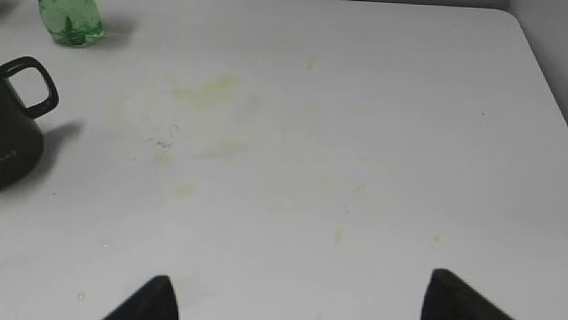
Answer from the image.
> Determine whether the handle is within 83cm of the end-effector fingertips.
yes
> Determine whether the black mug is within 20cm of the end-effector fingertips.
no
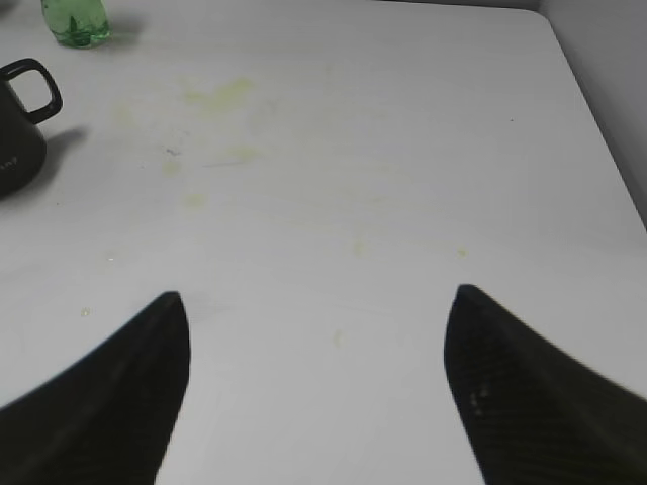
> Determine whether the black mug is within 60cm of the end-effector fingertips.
yes
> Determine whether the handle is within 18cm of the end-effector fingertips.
no
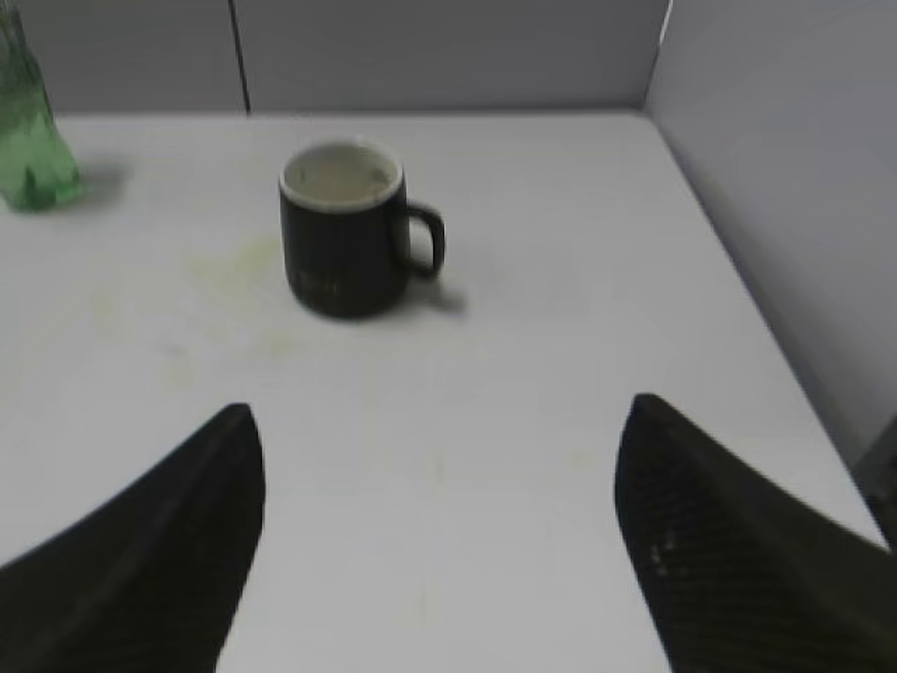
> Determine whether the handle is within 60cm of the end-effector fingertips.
yes
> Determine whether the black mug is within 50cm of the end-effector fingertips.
yes
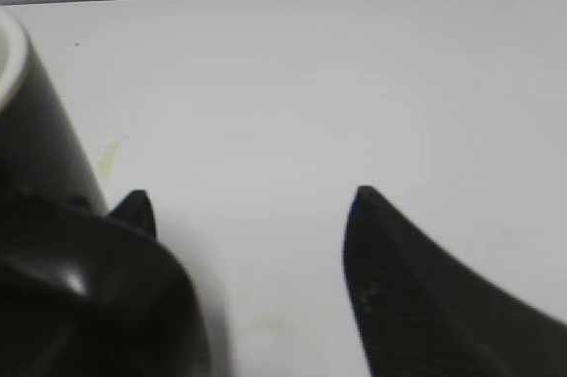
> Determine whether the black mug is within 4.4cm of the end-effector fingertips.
no
